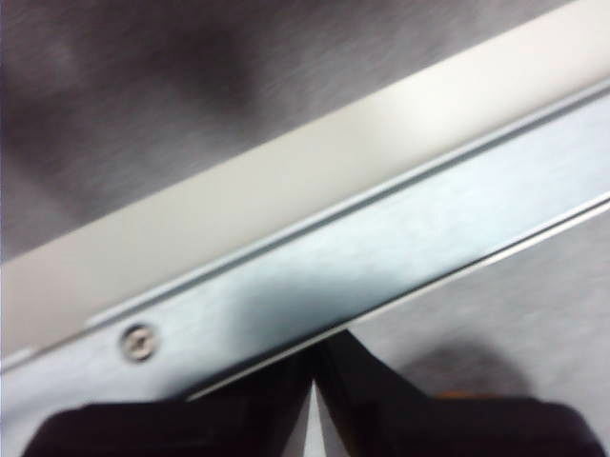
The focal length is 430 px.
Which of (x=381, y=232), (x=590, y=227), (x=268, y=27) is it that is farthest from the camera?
(x=590, y=227)

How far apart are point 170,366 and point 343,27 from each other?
0.153 metres

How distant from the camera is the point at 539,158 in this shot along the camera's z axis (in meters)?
0.090

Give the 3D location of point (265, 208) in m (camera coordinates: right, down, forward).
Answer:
(-0.012, -0.005, 0.109)

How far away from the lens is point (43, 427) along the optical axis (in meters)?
0.055

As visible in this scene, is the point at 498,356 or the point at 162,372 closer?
the point at 162,372

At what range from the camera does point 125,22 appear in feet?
0.570

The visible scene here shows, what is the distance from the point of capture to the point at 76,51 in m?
0.174

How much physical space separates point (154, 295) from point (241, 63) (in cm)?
11.6

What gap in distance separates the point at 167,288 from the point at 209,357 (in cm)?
2.3

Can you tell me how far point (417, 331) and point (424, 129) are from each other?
14.5 cm

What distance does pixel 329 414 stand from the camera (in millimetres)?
96

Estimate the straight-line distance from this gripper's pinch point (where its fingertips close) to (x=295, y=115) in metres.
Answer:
0.105

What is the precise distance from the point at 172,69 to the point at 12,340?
4.69 inches

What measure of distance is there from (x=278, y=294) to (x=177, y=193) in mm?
42

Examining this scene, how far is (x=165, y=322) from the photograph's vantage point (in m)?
0.092

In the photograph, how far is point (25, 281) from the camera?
113 mm

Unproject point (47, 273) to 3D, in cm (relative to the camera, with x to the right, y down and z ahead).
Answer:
(-6.9, 1.2, 11.3)

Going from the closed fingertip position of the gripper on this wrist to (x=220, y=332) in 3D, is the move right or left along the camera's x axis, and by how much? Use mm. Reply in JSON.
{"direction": "left", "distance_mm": 20}

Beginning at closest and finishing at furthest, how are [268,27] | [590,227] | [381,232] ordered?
[381,232], [268,27], [590,227]

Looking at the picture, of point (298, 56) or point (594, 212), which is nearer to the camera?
point (594, 212)

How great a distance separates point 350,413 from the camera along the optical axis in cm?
7.2

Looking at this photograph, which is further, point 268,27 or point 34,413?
point 268,27

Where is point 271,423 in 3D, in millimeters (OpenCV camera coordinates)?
(-7, 32, 71)

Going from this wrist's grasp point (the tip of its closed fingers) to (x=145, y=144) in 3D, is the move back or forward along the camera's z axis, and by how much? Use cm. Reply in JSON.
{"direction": "forward", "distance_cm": 6.4}

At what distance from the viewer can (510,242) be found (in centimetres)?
9.2

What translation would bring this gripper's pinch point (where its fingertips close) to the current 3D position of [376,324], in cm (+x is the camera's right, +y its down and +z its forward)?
(3.2, 1.9, 10.0)
